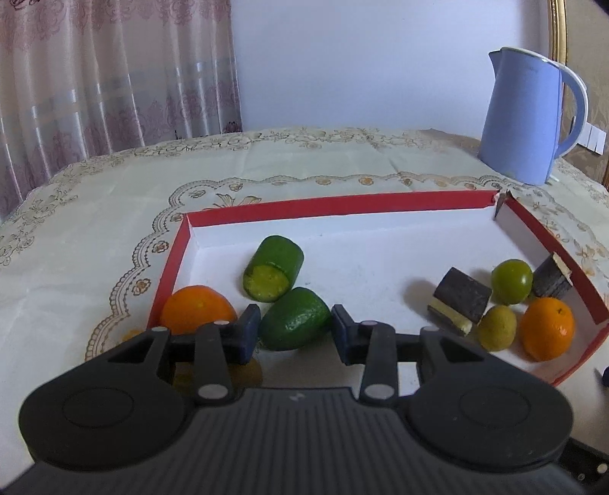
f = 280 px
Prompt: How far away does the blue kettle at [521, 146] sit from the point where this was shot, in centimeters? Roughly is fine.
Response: Close to 34 centimeters.

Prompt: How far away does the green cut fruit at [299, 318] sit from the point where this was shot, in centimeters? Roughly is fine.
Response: Close to 14 centimeters.

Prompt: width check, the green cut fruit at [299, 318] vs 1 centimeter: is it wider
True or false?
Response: true

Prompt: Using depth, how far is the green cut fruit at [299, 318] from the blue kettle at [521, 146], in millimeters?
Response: I get 464 millimeters.

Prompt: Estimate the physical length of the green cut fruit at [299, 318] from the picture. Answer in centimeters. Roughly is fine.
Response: It's about 4 centimeters long.

